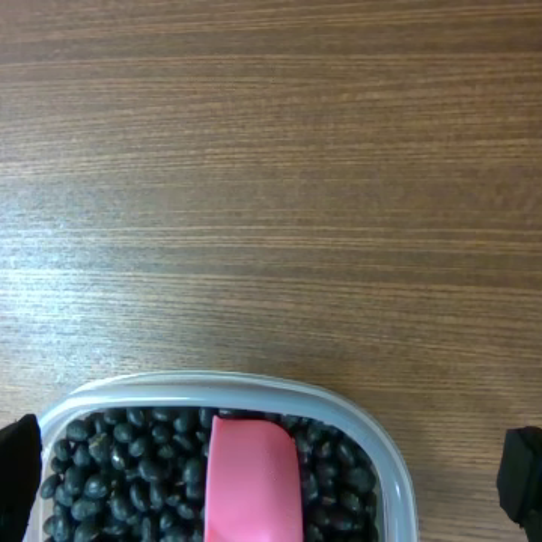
fingertip-to-beans located at <119, 458> distance: 0.127 m.
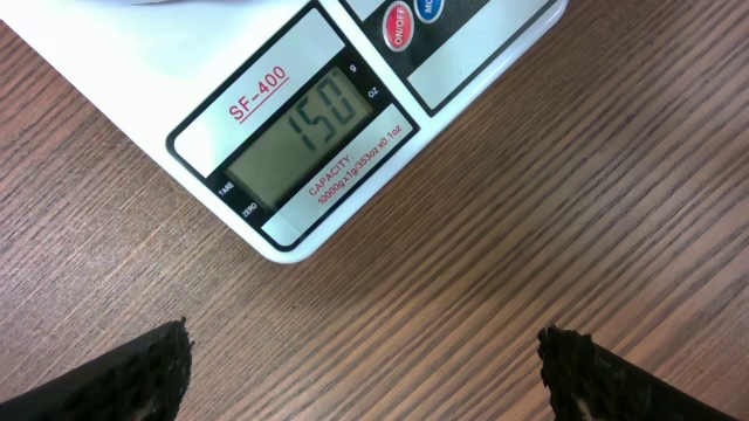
fingertip-to-display located at <307, 131> distance: 0.074 m.
